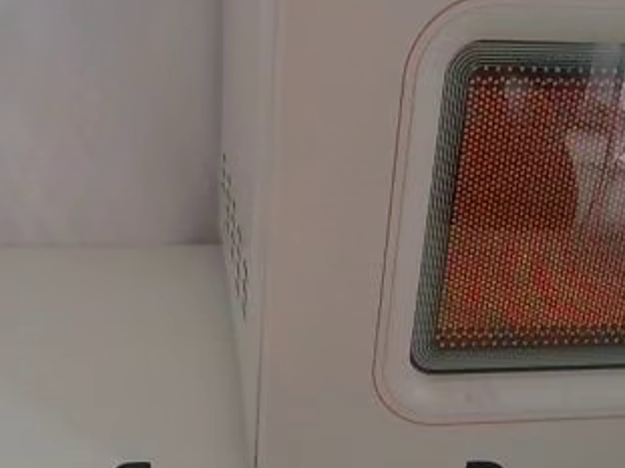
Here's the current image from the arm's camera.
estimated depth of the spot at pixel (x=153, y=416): 0.40 m
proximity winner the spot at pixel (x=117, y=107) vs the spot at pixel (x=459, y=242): The spot at pixel (x=459, y=242)
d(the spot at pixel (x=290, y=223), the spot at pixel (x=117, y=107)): 0.29 m
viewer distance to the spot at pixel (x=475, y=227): 0.29 m
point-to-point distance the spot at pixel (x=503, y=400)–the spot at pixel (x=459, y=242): 0.07 m
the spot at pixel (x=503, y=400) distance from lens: 0.31 m
